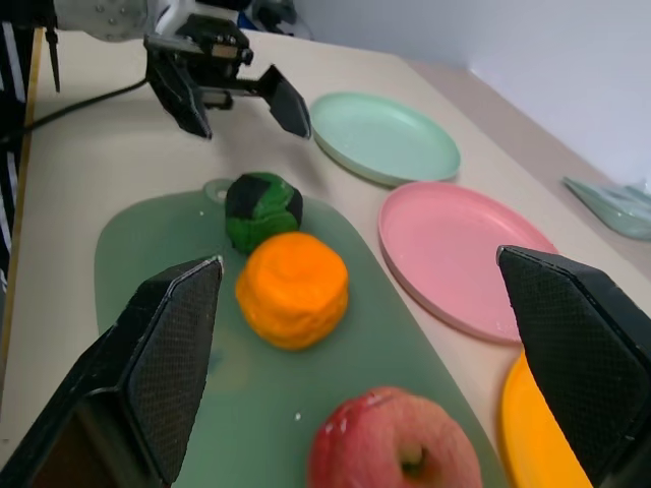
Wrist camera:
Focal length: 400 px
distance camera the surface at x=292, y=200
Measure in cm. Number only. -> 29.2
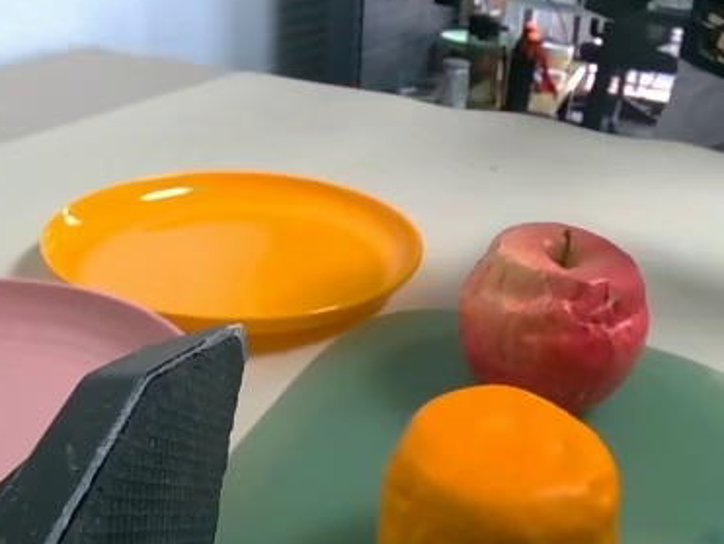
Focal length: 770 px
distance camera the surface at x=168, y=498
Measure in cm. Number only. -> 7.9
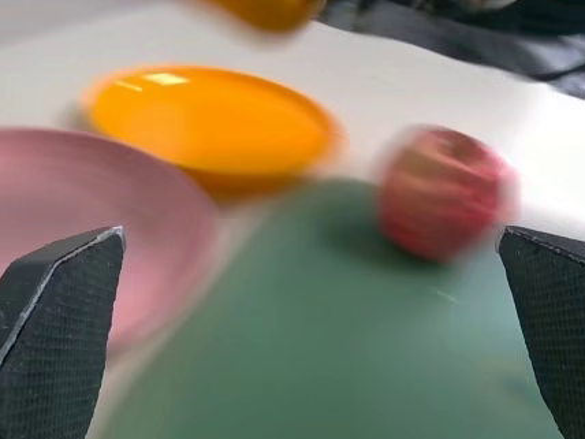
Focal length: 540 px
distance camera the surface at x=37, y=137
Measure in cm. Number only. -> 32.5
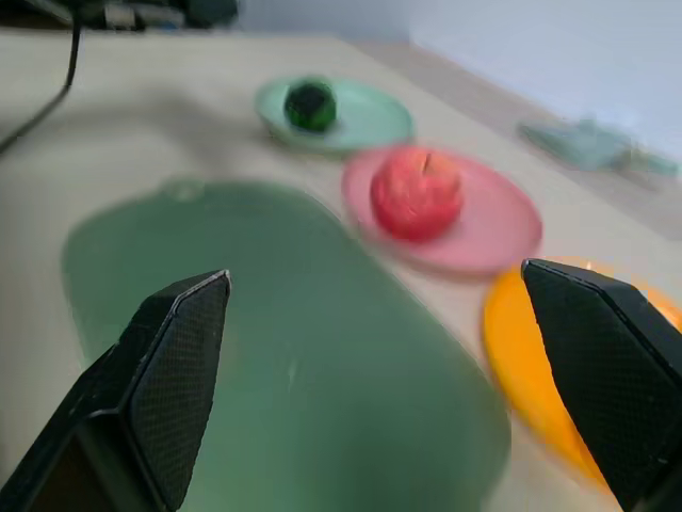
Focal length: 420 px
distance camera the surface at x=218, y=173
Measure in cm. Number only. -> 39.8
